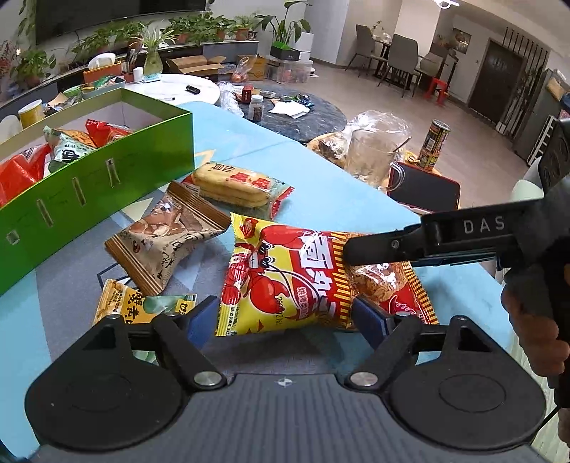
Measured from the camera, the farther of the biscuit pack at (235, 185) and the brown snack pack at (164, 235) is the biscuit pack.
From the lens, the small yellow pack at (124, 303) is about 0.15 m away.
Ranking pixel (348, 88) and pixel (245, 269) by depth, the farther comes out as pixel (348, 88).
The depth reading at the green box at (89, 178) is 0.18 m.
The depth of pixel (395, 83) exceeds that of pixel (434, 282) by 3.55 m.
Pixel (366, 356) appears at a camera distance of 0.17 m.
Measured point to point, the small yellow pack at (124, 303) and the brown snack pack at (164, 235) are 0.06 m apart.
